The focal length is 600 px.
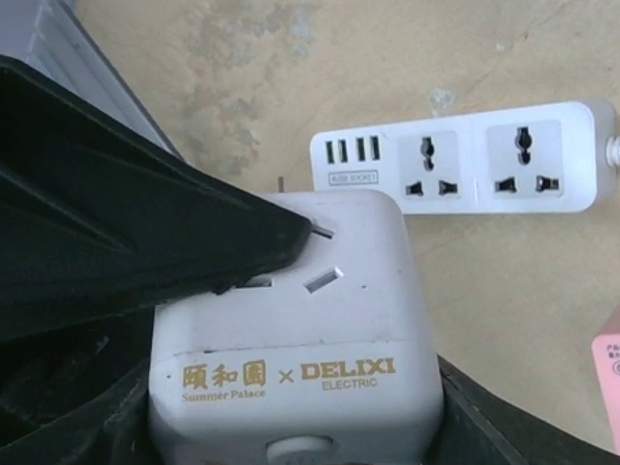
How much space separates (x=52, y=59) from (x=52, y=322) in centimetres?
53.5

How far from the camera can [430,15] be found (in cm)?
32.2

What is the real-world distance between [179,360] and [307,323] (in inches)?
0.97

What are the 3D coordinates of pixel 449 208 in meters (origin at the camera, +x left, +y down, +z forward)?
(-0.071, -0.012, 0.302)

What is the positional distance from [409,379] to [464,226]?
0.782 ft

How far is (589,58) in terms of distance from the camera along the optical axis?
276 mm

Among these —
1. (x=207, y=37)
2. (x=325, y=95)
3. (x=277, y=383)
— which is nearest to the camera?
(x=277, y=383)

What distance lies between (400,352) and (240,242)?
0.039 m

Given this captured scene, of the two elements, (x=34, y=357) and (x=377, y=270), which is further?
(x=34, y=357)

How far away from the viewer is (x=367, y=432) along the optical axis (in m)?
0.085

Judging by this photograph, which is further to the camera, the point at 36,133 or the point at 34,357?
the point at 34,357

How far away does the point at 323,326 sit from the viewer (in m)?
0.113

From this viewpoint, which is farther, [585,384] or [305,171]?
[305,171]

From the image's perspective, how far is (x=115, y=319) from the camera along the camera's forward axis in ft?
0.605

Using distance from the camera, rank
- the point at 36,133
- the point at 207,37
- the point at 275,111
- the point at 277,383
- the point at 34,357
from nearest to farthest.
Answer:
the point at 277,383
the point at 36,133
the point at 34,357
the point at 275,111
the point at 207,37

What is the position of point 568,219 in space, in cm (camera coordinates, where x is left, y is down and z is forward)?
(-12.8, -0.6, 29.5)

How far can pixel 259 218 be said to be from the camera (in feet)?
0.414

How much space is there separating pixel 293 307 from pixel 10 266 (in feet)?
0.184

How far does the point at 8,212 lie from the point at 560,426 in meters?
0.297

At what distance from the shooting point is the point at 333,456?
4.28 inches

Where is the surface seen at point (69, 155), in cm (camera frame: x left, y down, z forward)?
(5.5, -1.7, 13.5)

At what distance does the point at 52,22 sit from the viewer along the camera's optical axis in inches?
22.05

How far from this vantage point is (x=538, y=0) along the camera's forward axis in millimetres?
285
